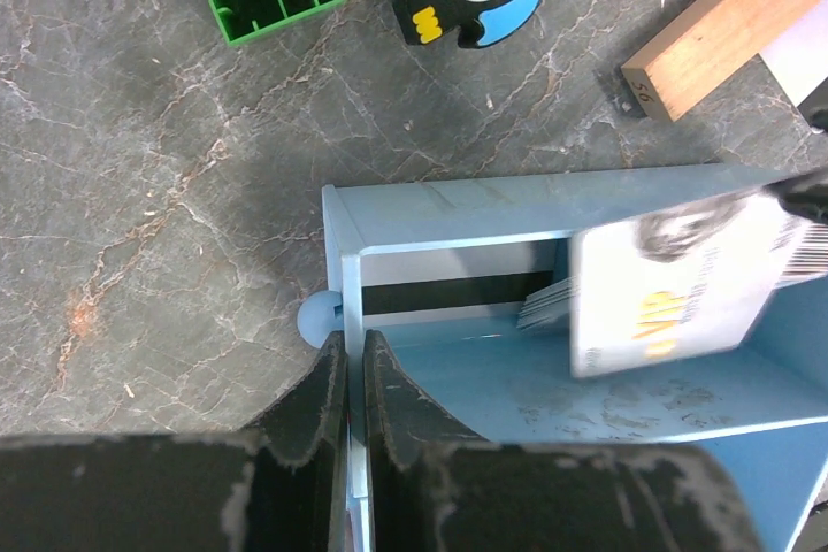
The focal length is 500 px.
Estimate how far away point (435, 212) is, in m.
0.143
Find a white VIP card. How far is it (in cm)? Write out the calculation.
Location: (679, 267)
Edge pixels: (573, 301), (788, 260)
Size in the image = sqrt((788 - 573)**2 + (301 - 260)**2) = 219 px
Physical size ~ 6.4 cm
Depth = focal length * physical size / size in the image = 500 * 6.4 / 219 = 14.6 cm
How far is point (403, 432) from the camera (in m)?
0.076
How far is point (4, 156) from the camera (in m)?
0.162
